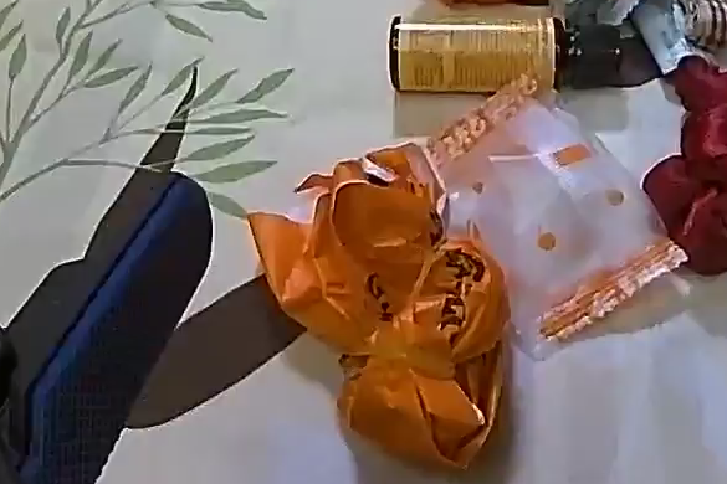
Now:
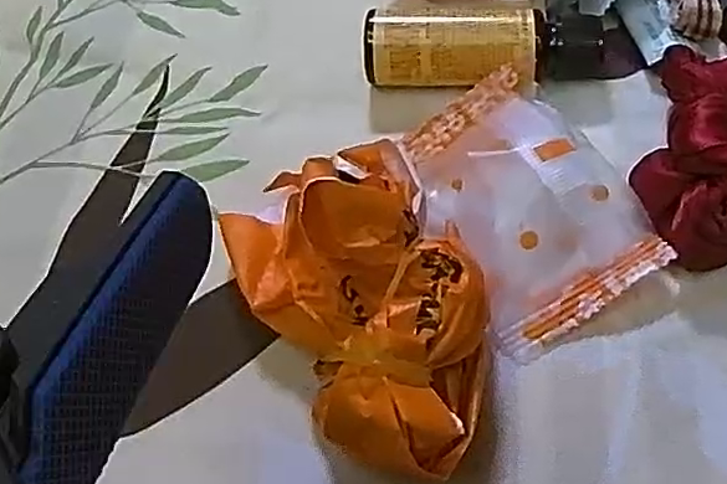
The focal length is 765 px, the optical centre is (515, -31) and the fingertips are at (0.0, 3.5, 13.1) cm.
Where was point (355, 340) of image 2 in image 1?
[382, 334]
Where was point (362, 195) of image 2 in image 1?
[390, 197]
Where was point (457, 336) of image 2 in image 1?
[479, 332]
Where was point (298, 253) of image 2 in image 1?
[327, 252]
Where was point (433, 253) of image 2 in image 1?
[456, 253]
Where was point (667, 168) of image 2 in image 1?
[680, 174]
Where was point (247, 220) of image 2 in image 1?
[276, 219]
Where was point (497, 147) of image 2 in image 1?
[517, 151]
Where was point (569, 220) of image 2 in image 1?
[585, 223]
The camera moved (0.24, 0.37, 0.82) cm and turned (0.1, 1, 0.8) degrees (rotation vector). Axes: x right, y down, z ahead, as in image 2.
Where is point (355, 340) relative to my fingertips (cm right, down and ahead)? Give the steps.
Match in image 1: (382, 334)
Lens distortion: too large to triangulate
Depth ≈ 13.7 cm
Right of the camera ≈ -3.2 cm
Down from the camera ≈ 7.4 cm
From the fingertips = (right, down, depth) - fingertips = (-3.2, 7.4, 13.7) - (0.0, 3.5, 13.1) = (-3.2, 3.9, 0.6) cm
Between the fingers? no
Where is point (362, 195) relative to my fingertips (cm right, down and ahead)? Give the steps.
Match in image 1: (390, 197)
Lens distortion: too large to triangulate
Depth ≈ 15.3 cm
Right of the camera ≈ -3.2 cm
Down from the camera ≈ 4.7 cm
From the fingertips = (right, down, depth) - fingertips = (-3.2, 4.7, 15.3) - (0.0, 3.5, 13.1) = (-3.2, 1.2, 2.2) cm
Between the fingers? no
